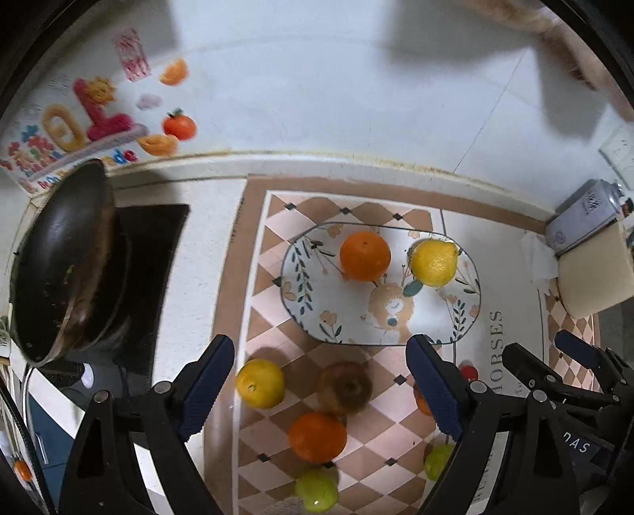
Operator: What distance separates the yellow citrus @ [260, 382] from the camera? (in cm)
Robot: The yellow citrus @ [260, 382] sits about 22.2 cm away.
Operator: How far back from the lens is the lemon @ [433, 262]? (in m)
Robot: That's 0.266 m.
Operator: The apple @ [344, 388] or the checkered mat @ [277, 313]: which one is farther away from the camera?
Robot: The checkered mat, I'd say.
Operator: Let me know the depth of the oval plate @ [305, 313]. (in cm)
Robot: The camera is 28.5 cm from the oval plate @ [305, 313].
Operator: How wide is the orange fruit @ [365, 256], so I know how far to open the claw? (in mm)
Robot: Looks like 62 mm.
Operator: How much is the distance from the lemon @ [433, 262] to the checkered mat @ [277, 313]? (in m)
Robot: They're about 0.201 m apart.
